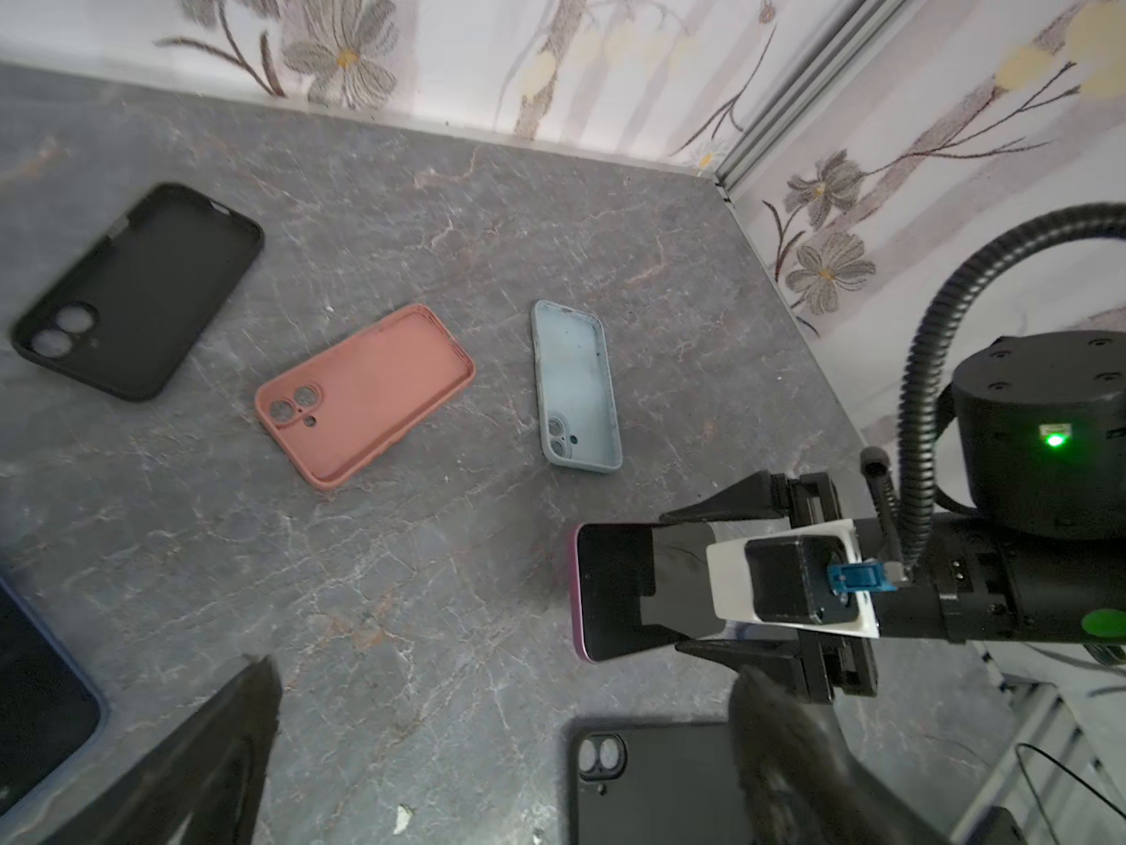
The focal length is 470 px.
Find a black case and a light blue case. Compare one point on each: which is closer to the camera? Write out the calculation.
Black case: at (156, 277), depth ≈ 30.3 cm
Light blue case: at (579, 420), depth ≈ 40.5 cm
Depths: 30.3 < 40.5
Closer to the camera: black case
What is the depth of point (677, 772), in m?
0.314
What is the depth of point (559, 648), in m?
0.318
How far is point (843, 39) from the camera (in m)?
0.600
